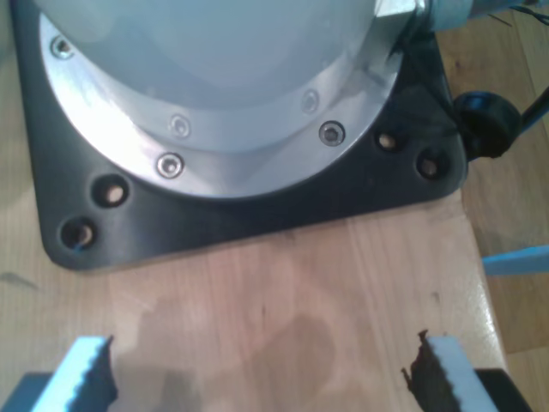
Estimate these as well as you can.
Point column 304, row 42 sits 0.083 m from the camera.
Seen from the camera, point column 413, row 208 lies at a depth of 0.184 m.
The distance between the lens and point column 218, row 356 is 0.176 m.
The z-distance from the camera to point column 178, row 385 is 0.174 m.
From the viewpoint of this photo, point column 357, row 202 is 0.180 m away.
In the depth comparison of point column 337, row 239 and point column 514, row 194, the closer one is point column 337, row 239.
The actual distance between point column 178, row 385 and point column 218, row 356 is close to 0.016 m.
